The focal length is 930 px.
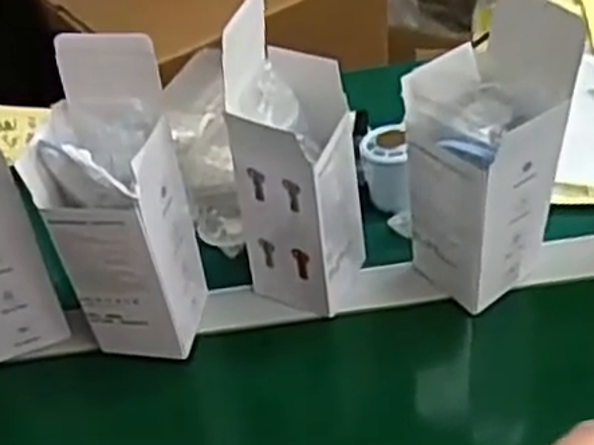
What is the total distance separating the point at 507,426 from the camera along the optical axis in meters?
0.855

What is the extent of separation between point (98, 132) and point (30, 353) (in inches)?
8.67

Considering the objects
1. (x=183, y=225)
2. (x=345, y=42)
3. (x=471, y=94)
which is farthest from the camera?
(x=345, y=42)

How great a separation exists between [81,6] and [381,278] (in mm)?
610

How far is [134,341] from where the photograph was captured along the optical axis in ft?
2.323

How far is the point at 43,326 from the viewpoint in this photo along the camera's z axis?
0.726m

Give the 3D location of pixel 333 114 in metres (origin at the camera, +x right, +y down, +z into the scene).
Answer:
(0.026, -0.078, 0.673)

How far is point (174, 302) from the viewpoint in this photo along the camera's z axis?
686 mm

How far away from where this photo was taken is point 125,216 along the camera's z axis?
617 mm

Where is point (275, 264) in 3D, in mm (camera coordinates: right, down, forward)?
(-17, 33, 723)

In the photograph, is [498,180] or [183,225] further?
[183,225]

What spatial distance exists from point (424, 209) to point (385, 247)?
0.099 m

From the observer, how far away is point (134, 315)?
69.1cm

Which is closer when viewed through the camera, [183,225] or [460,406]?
[183,225]

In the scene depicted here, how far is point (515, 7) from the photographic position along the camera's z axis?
1.993 feet

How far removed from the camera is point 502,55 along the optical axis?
62.8 centimetres

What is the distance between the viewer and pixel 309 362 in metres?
0.830

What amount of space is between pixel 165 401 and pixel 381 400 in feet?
0.635

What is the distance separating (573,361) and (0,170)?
1.686 ft

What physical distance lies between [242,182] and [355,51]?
63.2 centimetres

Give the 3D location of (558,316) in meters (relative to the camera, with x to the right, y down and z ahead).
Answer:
(0.226, 0.082, 0.799)

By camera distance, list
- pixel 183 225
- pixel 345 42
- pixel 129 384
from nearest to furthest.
pixel 183 225 < pixel 129 384 < pixel 345 42
